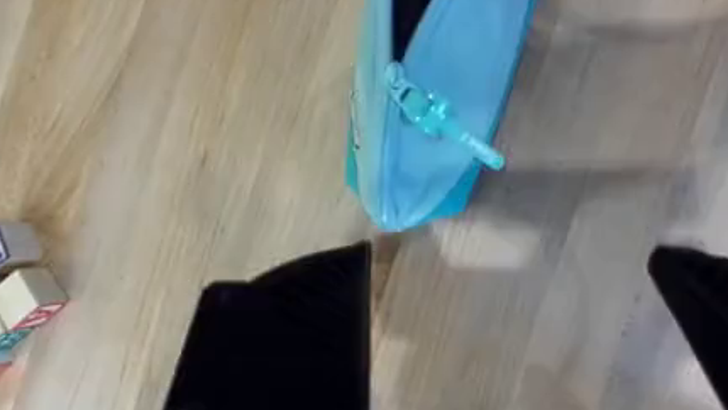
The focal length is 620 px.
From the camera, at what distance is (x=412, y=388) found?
0.375m

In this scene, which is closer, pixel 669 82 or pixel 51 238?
pixel 669 82

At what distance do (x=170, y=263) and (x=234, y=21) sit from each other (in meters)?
0.170

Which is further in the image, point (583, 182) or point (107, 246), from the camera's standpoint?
point (107, 246)

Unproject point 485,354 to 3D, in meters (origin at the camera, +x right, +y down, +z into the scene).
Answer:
(0.072, 0.089, 0.366)

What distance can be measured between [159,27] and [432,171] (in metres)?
0.231

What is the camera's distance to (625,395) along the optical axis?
1.133ft

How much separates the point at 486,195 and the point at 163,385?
0.818ft

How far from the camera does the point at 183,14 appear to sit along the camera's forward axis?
16.89 inches

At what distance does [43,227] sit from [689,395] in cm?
43.5

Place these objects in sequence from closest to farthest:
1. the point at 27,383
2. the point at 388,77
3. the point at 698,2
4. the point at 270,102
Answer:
the point at 388,77, the point at 698,2, the point at 270,102, the point at 27,383

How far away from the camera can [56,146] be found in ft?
1.474

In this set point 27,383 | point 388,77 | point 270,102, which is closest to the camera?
point 388,77

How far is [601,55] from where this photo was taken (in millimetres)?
359

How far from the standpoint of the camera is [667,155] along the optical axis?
34.7cm

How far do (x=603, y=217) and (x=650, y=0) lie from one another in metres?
0.128

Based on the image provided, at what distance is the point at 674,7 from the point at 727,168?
0.096 m

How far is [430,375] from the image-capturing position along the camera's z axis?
1.224ft

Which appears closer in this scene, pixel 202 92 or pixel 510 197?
pixel 510 197

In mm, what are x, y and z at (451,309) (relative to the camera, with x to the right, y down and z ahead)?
(53, 63, 372)

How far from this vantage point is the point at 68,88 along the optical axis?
0.449 m

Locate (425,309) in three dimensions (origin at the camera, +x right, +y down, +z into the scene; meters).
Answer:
(0.038, 0.064, 0.376)

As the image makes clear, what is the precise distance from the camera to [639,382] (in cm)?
34.4
